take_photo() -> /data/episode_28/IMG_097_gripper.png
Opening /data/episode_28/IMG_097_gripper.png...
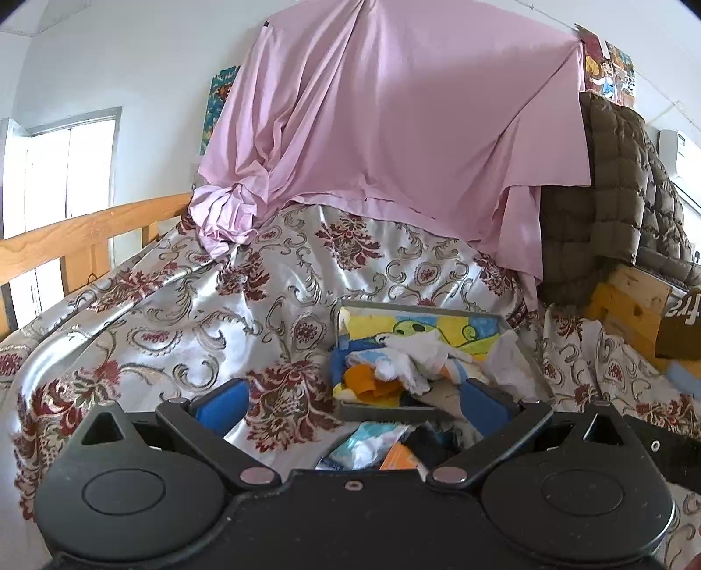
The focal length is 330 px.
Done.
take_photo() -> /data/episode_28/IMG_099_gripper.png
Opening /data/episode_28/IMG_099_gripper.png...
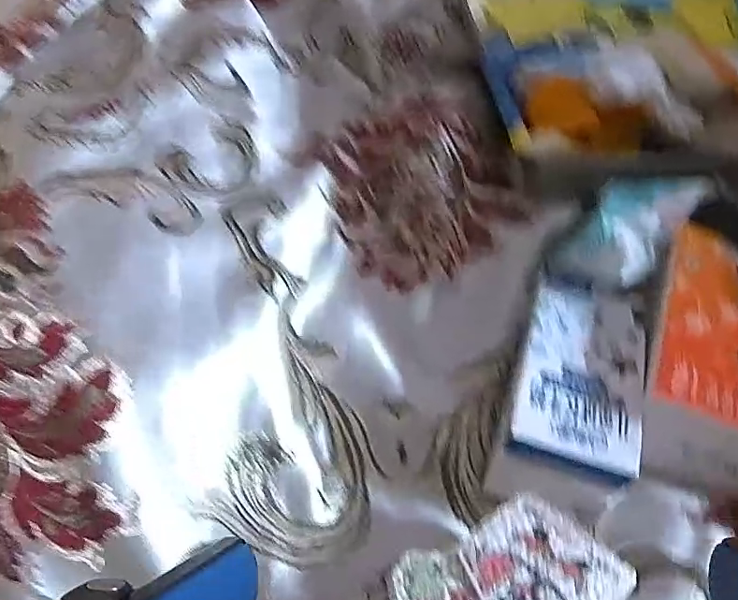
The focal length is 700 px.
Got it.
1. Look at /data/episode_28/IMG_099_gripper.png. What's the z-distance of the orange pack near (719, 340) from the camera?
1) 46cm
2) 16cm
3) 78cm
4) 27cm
4) 27cm
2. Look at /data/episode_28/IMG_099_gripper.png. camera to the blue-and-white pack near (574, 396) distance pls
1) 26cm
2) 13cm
1) 26cm
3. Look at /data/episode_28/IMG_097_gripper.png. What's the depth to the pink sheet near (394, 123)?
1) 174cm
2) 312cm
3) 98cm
3) 98cm
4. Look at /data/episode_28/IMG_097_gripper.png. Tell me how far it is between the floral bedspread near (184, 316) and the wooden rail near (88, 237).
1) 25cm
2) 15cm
1) 25cm
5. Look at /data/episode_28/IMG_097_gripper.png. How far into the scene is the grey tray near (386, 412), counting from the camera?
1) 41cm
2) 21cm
1) 41cm
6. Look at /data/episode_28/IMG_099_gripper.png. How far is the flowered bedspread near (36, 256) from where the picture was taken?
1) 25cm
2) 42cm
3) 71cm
1) 25cm
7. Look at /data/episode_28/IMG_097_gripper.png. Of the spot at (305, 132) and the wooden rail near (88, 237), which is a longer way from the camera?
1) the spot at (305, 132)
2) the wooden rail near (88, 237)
1) the spot at (305, 132)
